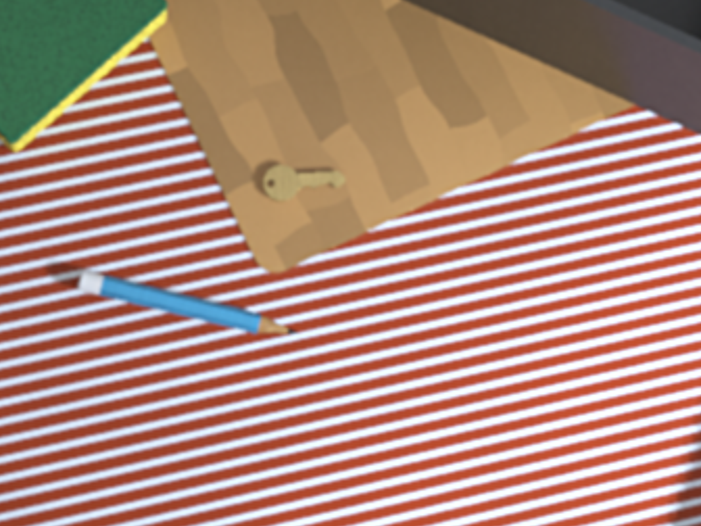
- Depth to the sponge at pixel (44, 28), please.
- The camera is 0.876 m from the sponge at pixel (44, 28).
- Is it more than 0.5 m from the camera to the pencil at pixel (178, 303)?
- Yes.
- Let me know the depth of the spot at pixel (581, 80).
- It's roughly 0.944 m from the lens.
